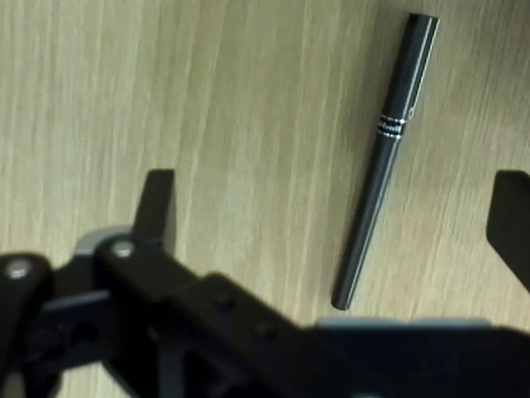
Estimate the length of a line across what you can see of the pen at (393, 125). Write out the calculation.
Actual size: about 13.3 cm
Endpoints: (342, 309), (424, 15)
Size in the image = sqrt((424 - 342)^2 + (309 - 15)^2) = 305 px
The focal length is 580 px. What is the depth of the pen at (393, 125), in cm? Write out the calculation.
Distance = focal length * actual size / size in the image = 580 * 13.3 / 305 = 25.3 cm
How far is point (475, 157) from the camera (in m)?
0.252
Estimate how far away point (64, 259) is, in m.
0.265
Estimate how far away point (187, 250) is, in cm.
26.5
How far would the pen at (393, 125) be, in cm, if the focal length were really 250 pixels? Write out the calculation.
Distance = focal length * actual size / size in the image = 250 * 13.3 / 305 = 10.9 cm
